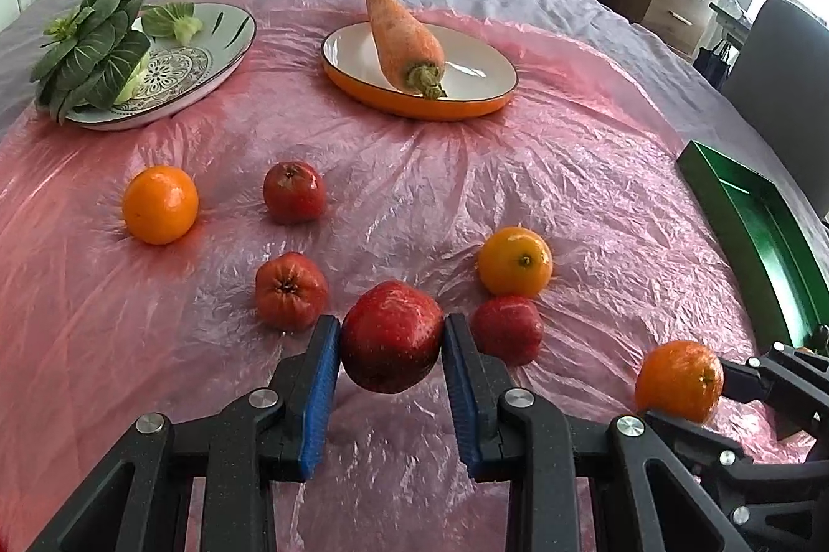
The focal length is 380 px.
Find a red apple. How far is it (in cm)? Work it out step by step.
Pixel: (293, 190)
Endpoints: (263, 196), (324, 187)
Size in pixels = √((324 − 263)² + (196 − 187)²) = 62 px
True size ≈ 3.1 cm
Distance from the camera = focal length × true size / size in pixels = 380 × 3.1 / 62 = 19.0 cm
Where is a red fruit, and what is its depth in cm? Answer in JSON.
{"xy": [390, 336], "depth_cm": 10.7}
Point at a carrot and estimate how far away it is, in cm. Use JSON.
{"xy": [411, 55], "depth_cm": 25.5}
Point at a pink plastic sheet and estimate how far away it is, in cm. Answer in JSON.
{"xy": [72, 328], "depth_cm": 12.4}
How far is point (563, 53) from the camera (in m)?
0.345
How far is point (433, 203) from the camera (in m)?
0.206
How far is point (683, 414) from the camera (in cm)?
10.7
